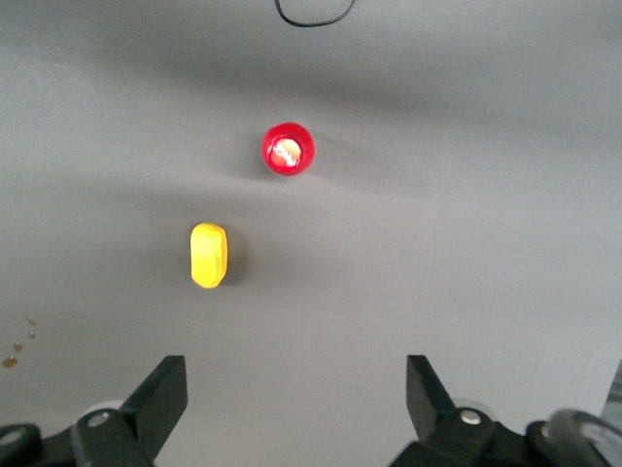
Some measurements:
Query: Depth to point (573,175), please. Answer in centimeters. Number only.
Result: 48.4
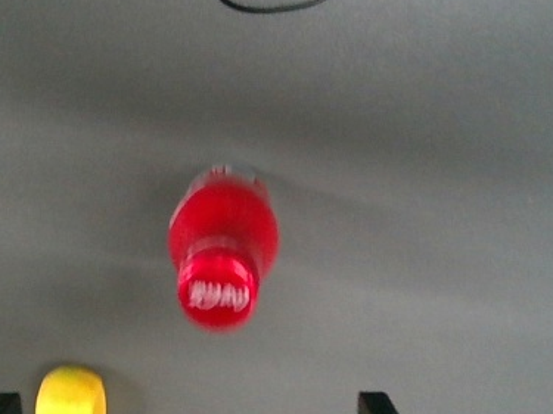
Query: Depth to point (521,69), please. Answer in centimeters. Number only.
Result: 36.2
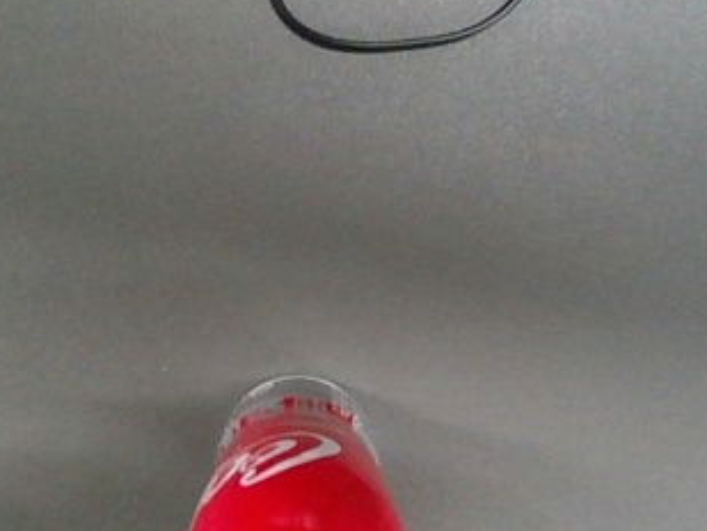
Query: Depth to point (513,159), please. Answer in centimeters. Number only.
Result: 29.9
